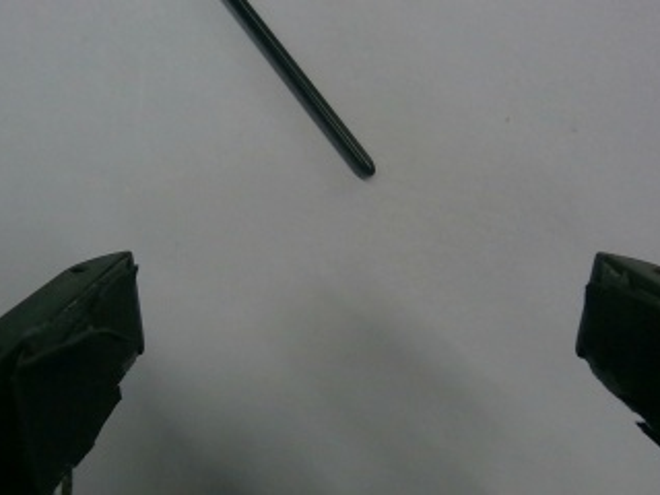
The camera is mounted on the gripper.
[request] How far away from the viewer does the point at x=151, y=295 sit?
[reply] 14.4 centimetres
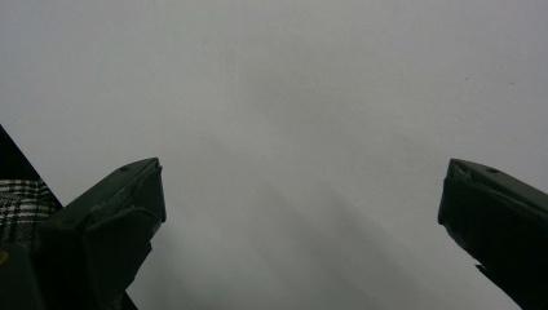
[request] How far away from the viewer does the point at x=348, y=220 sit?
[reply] 13.7 centimetres
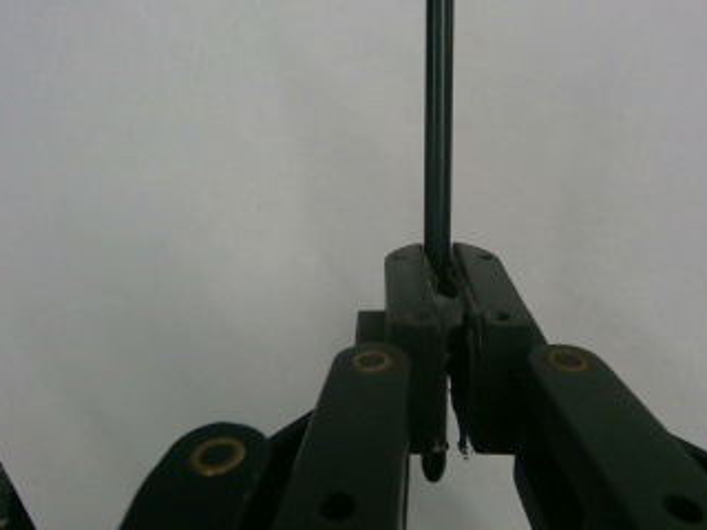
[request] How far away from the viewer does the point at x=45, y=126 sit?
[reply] 20.1 centimetres
